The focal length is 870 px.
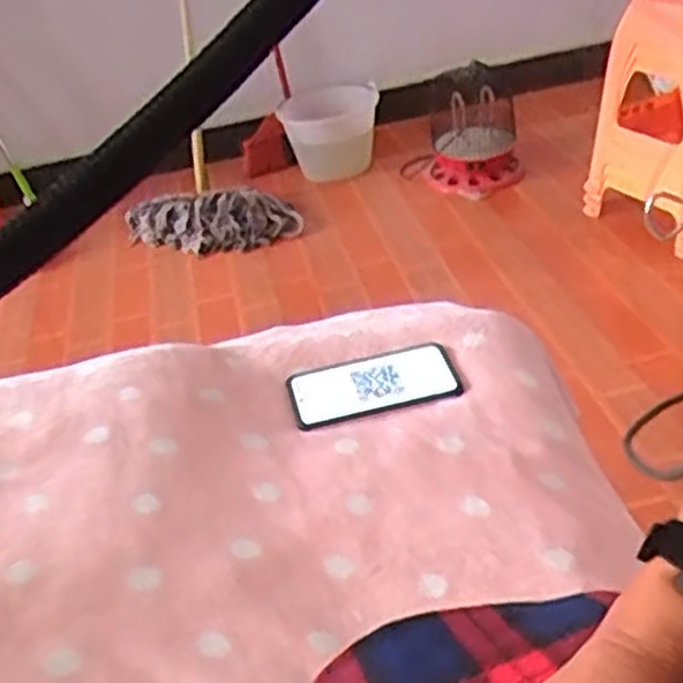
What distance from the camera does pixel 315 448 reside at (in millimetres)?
792

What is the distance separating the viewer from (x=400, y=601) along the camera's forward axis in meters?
0.650

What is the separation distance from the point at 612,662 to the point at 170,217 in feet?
6.432

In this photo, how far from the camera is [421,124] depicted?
7.958 feet

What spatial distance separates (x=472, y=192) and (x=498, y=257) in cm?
20.9

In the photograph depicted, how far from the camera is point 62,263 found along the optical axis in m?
1.999

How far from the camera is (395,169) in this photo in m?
2.407

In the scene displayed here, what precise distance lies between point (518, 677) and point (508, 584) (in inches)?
6.63

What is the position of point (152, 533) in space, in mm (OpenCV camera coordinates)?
(-153, 155, 694)

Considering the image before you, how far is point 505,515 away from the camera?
0.704 meters

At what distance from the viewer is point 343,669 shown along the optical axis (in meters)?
0.525

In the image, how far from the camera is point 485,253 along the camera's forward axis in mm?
2125

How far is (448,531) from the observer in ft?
2.283

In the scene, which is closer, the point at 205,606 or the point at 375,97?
the point at 205,606

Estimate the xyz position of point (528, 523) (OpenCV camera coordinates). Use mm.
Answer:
(149, 145, 696)

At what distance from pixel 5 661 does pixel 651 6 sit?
1754mm

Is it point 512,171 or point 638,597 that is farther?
point 512,171

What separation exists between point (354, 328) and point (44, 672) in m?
0.479

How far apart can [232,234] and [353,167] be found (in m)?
0.405

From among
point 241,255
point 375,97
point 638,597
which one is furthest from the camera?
point 375,97

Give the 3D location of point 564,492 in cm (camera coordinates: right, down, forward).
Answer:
(18.3, 12.3, 71.8)

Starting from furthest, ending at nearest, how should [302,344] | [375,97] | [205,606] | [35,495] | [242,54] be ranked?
[375,97]
[302,344]
[35,495]
[205,606]
[242,54]
